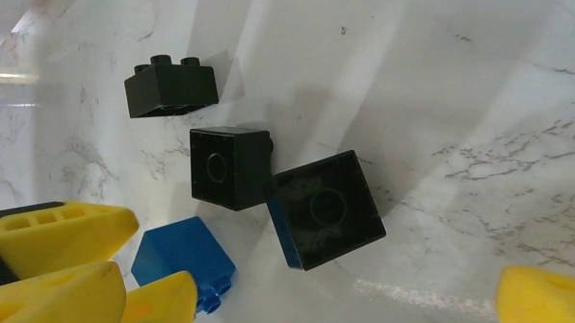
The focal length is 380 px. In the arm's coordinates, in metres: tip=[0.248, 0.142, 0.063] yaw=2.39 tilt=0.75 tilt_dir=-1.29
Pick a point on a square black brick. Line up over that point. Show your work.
Square black brick: pixel (322, 207)
Going straight down, the gripper lands at: (404, 231)
Offset right in the picture ≈ -0.018 m
Offset up in the picture ≈ 0.011 m
Picture right, in the arm's axes = (cos(yaw), sin(yaw)) = (cos(2.39), sin(2.39)) = (-0.731, 0.683)
Picture up, in the arm's axes = (-sin(yaw), cos(yaw)) = (-0.683, -0.731)
Move = offset right × picture right + offset up × picture up = -0.018 × (-0.731, 0.683) + 0.011 × (-0.683, -0.731) = (0.006, -0.020) m
Goal = tip + move = (0.248, 0.142) + (0.006, -0.020) = (0.254, 0.122) m
Length of the move = √(0.006² + (-0.020)²) = 0.021 m
Lined up already (within 0.02 m)? 0.021 ≥ 0.02, so no
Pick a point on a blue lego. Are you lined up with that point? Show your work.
Blue lego: pixel (183, 245)
Going straight down, the gripper lands at: (404, 231)
Offset right in the picture ≈ -0.112 m
Offset up in the picture ≈ -0.027 m
Picture right, in the arm's axes = (cos(yaw), sin(yaw)) = (cos(2.39), sin(2.39)) = (-0.731, 0.683)
Picture up, in the arm's axes = (-sin(yaw), cos(yaw)) = (-0.683, -0.731)
Move = offset right × picture right + offset up × picture up = -0.112 × (-0.731, 0.683) + (-0.027) × (-0.683, -0.731) = (0.100, -0.057) m
Goal = tip + move = (0.248, 0.142) + (0.100, -0.057) = (0.348, 0.085) m
Length of the move = √(0.100² + (-0.057)²) = 0.115 m
Lined up (within 0.02 m)? 0.115 ≥ 0.02, so no
